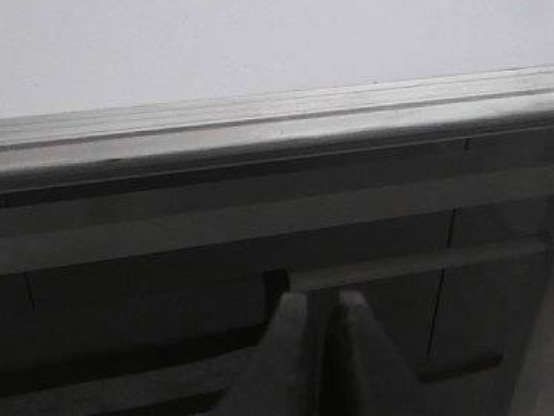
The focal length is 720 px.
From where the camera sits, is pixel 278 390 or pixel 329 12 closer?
pixel 278 390

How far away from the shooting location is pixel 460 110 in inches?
9.92

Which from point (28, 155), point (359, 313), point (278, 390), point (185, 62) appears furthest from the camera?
point (185, 62)

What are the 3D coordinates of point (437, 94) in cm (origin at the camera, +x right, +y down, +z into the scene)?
(5.7, -4.0, 25.3)

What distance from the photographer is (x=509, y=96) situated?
25.6cm

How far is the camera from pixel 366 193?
10.92 inches

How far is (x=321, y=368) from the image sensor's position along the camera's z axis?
0.11 metres

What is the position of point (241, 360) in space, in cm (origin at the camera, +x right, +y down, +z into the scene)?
(-1.8, 7.9, 38.7)

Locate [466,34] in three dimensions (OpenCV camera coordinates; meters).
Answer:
(0.070, -0.064, 0.262)

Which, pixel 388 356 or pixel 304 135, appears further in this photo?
pixel 304 135

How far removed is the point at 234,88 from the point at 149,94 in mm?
29

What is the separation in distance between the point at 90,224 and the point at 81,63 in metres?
0.06

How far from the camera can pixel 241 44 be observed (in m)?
0.25

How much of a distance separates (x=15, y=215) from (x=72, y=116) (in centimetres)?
3.7

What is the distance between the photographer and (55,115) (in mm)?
237

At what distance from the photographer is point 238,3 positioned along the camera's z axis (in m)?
0.25

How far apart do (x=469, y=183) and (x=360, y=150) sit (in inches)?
2.38

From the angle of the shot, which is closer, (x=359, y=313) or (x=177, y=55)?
(x=359, y=313)

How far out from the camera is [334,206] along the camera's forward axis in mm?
280

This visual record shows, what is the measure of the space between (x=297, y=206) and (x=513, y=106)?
0.09 metres

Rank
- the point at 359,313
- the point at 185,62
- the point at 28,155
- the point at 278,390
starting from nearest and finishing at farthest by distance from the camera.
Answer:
the point at 278,390
the point at 359,313
the point at 28,155
the point at 185,62

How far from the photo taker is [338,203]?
27.9 centimetres

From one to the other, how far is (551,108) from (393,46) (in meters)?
0.06
